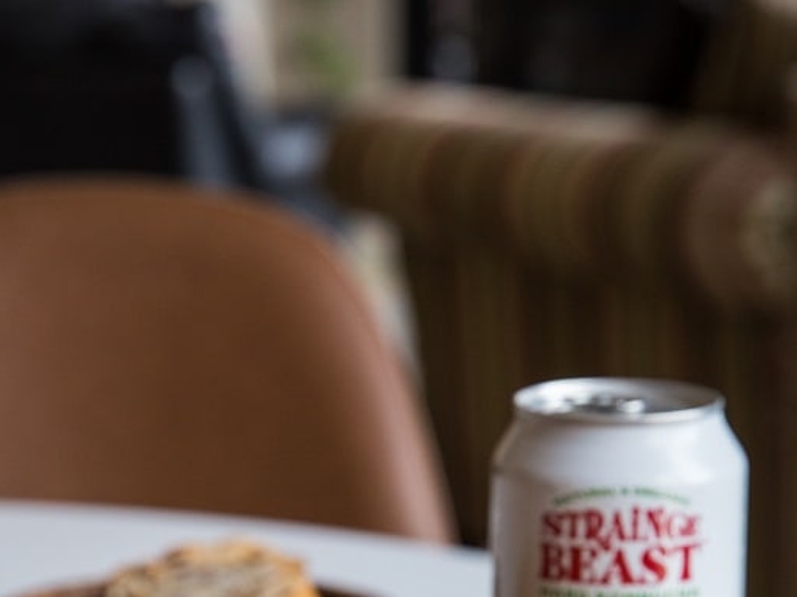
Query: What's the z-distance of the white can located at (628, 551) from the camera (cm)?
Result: 83.3 centimeters
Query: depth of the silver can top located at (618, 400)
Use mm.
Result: 869 millimeters
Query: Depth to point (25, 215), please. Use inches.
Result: 57.6 inches
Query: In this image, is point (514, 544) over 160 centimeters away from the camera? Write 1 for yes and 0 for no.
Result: 0
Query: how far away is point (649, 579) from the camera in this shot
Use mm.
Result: 833 millimeters
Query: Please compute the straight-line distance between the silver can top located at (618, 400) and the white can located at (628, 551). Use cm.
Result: 5.6 centimeters
